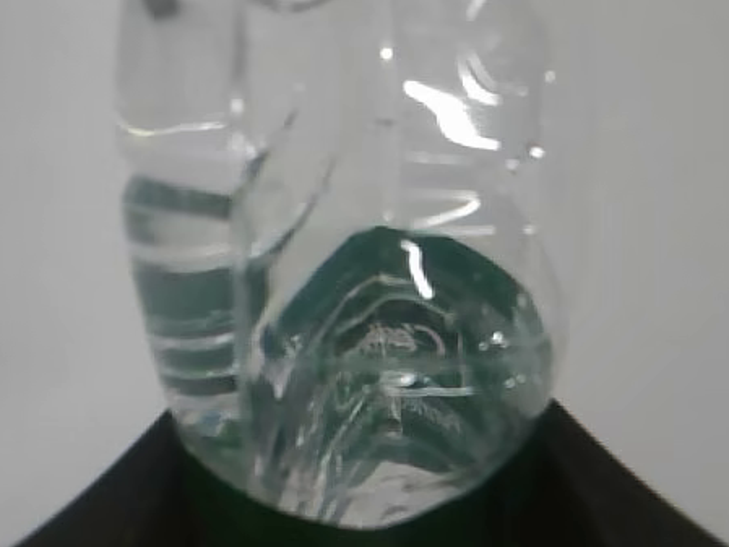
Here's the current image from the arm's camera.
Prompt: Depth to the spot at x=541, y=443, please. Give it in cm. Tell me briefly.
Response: Estimated at 10.0 centimetres.

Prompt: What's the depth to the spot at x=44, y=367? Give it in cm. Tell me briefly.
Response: Estimated at 32.7 centimetres.

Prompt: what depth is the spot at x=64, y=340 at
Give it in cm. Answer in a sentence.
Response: It's about 33.5 centimetres away.

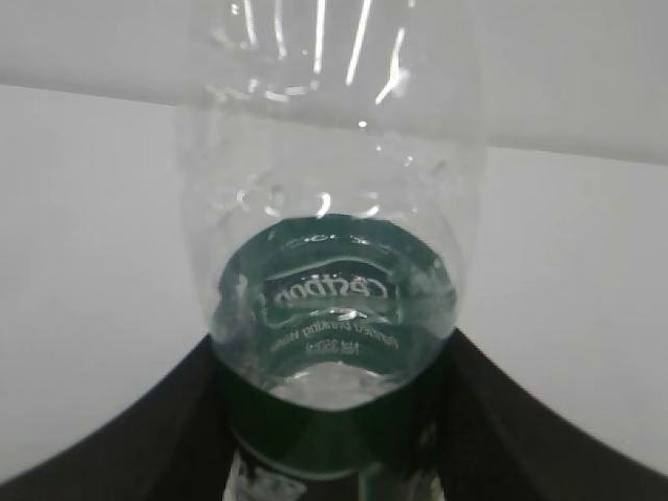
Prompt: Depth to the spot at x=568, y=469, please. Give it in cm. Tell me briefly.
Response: Estimated at 6.5 centimetres.

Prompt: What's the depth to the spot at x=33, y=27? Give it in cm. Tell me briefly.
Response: Estimated at 40.8 centimetres.

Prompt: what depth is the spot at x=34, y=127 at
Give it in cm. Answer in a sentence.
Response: It's about 38.6 centimetres away.

